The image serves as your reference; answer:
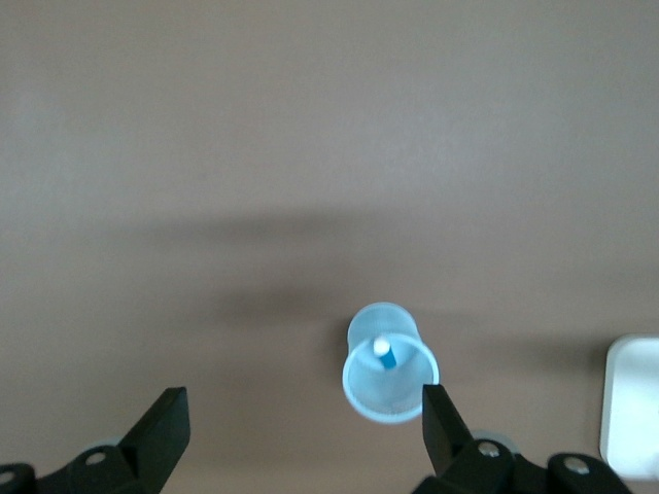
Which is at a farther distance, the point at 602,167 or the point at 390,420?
the point at 602,167

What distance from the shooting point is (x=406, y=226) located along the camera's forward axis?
44.2 centimetres

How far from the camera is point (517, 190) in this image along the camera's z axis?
0.43 meters

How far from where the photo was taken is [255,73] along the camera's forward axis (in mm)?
424

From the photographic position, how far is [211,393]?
1.614 feet

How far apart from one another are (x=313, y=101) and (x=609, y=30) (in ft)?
1.00

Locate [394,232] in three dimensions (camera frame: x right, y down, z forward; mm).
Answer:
(70, -18, 444)

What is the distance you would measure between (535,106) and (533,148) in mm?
43

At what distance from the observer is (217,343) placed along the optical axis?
480 mm

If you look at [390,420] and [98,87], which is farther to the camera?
[98,87]

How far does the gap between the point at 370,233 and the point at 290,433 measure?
0.887 feet

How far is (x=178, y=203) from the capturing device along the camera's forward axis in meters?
0.45

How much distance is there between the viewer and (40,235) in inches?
18.53

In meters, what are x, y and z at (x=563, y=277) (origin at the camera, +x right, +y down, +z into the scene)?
(0.259, 0.032, 0.441)

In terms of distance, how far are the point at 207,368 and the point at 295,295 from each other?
14.5 cm

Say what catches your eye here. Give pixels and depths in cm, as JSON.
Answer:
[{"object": "blue cup", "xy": [389, 377], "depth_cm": 45.0}, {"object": "white block", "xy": [631, 406], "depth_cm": 44.6}]

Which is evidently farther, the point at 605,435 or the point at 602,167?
the point at 605,435

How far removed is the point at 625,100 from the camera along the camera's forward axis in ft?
1.33
